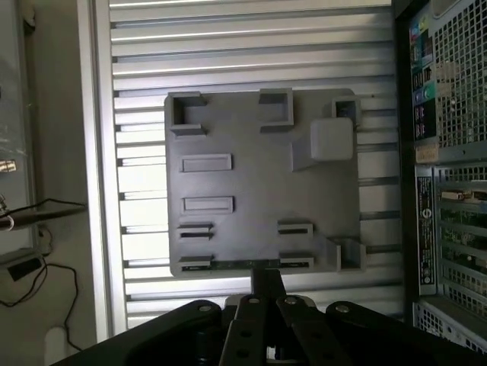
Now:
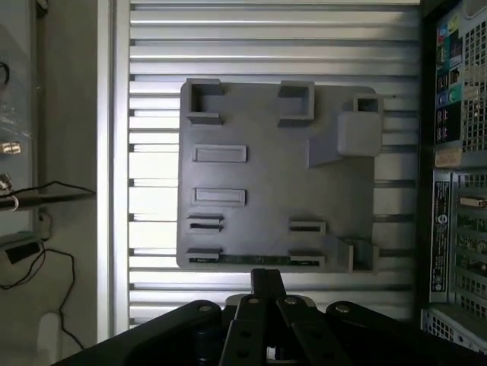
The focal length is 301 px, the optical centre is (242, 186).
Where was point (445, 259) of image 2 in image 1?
[432, 252]
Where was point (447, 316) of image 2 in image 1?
[436, 308]
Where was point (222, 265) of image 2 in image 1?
[214, 272]
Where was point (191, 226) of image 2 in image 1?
[181, 235]
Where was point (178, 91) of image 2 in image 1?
[162, 105]
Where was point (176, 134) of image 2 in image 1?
[163, 146]
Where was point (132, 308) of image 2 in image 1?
[129, 319]
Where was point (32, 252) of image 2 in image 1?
[33, 267]
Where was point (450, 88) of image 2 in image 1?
[425, 85]
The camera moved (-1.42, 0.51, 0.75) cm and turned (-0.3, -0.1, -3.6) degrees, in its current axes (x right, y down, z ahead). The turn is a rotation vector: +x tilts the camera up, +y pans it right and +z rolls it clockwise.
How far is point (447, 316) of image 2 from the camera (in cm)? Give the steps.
In image 1: (436, 308)
Lens distortion: small
With the camera's turn undone = (436, 308) rotated by (0.3, 0.1, 3.6) degrees = (428, 318)
Parallax in x = 428 - 447 = -19 px
Pixels from centre = 428 - 242 = 186 px
Depth = (focal length × move right - pixels from centre × move ahead) / parallax = (301 × (-1.42) - 186 × 0.75) / (-19) = (-427.42 - 139.5) / (-19) = -566.92 / (-19) = 29.8 cm
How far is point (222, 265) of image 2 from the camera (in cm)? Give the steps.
In image 1: (214, 272)
Lens distortion: small
With the camera's turn undone = (214, 272) rotated by (0.3, 0.1, 3.6) degrees = (209, 268)
Parallax in x = 209 - 222 = -13 px
Pixels from centre = 209 - 242 = -33 px
Depth = (focal length × move right - pixels from centre × move ahead) / parallax = (301 × (-1.42) - (-33) × 0.75) / (-13) = (-427.42 - (-24.75)) / (-13) = -402.67 / (-13) = 31.0 cm
